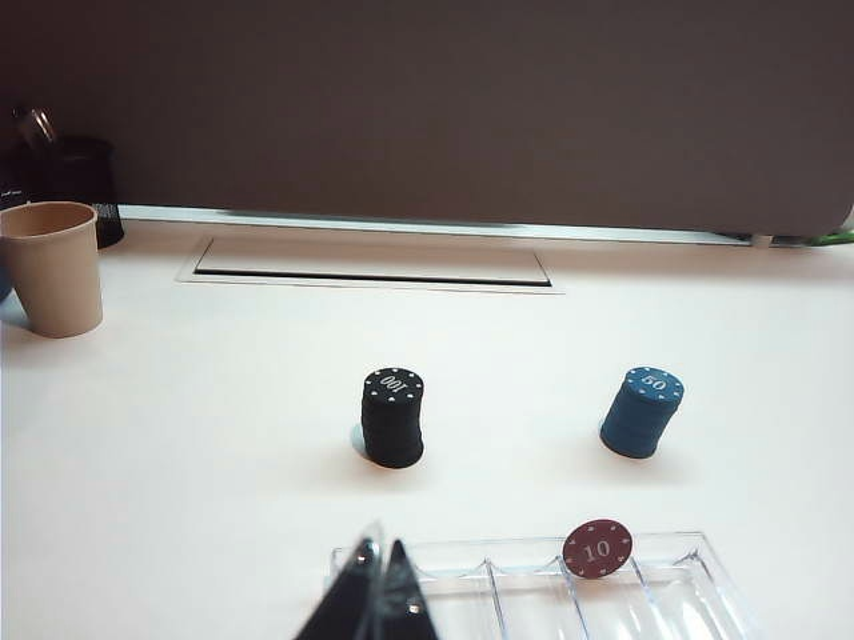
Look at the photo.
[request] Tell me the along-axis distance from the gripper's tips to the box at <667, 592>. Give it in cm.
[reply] 15.2
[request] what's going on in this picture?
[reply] a robot gripper is over a white table with stacks of poker chips, a clear plastic tray and a few desk items around.
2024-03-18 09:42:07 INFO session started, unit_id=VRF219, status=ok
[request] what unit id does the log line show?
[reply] the unit id is VRF219.
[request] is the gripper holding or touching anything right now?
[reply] it doesn't look like the gripper is holding anything.
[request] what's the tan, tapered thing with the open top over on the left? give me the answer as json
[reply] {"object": "paper cup"}
